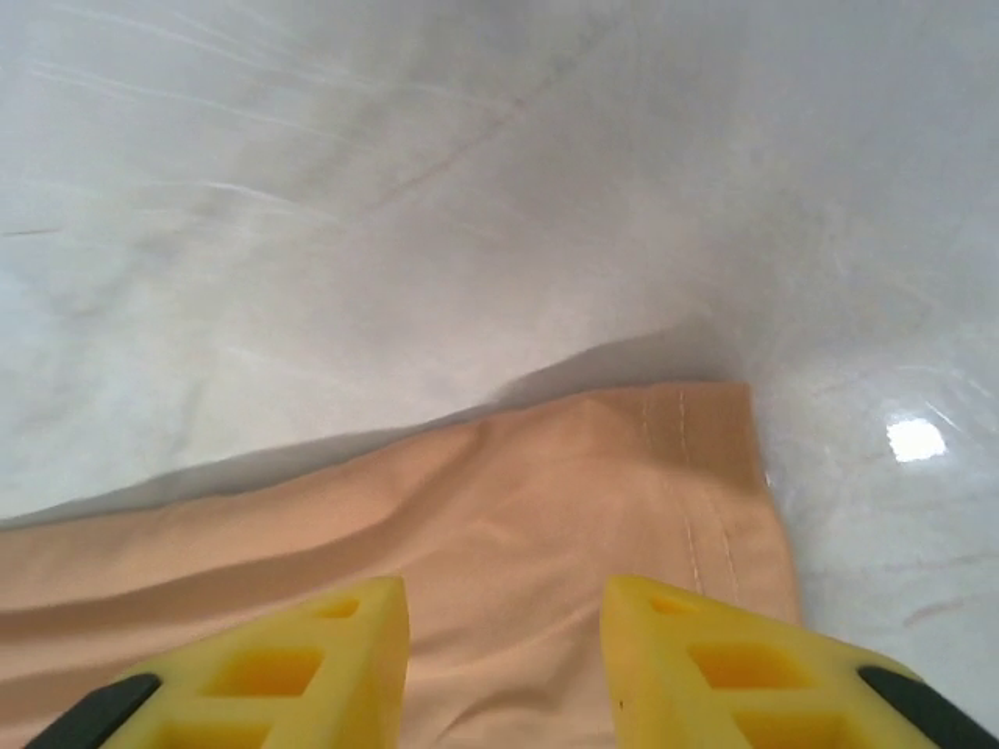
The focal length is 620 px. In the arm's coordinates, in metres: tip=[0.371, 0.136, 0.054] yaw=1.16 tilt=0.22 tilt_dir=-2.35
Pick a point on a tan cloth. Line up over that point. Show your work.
Tan cloth: at (508, 514)
Spot straight below the gripper: (537, 482)
Gap right in the image ≈ -0.006 m
Gap up in the image ≈ -0.008 m
Image right, in the arm's axes = (cos(yaw), sin(yaw)) = (cos(1.16), sin(1.16)) = (0.399, 0.917)
Image up, in the arm's axes = (-sin(yaw), cos(yaw)) = (-0.917, 0.399)
Move = gap right * image right + gap up * image up = -0.006 * (0.399, 0.917) + (-0.008) * (-0.917, 0.399) = (0.005, -0.009) m
New position = tip + move = (0.371, 0.136) + (0.005, -0.009) = (0.376, 0.127) m
Distance to move = sqrt(0.005^2 + (-0.009)^2) = 0.010 m
Lined up before the move (within 0.02 m)? 0.010 < 0.02, so yes
